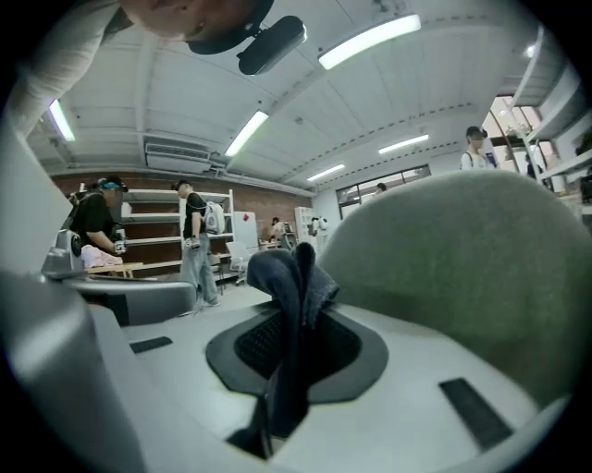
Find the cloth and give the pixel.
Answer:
(286, 278)

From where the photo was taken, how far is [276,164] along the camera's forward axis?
3.810 meters

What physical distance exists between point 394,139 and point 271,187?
381.3 centimetres

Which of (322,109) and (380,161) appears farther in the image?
(380,161)

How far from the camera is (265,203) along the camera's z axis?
4404mm

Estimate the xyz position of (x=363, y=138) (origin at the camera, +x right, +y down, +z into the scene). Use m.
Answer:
(1.530, -2.274, 2.771)

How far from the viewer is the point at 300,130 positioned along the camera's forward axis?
8.254ft

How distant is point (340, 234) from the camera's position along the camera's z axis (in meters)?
0.190

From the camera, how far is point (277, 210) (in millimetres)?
4716

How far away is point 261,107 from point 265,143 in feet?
3.358

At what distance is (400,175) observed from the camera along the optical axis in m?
3.892

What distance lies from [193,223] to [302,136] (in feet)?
9.016

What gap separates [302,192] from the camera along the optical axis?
527.8 centimetres

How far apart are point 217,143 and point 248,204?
1884 mm

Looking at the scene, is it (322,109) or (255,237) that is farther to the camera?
(255,237)

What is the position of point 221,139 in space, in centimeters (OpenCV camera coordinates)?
(-157.0, -190.7, 228.2)

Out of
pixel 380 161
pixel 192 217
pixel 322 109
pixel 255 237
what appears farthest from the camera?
pixel 380 161

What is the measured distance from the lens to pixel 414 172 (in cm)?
357.8
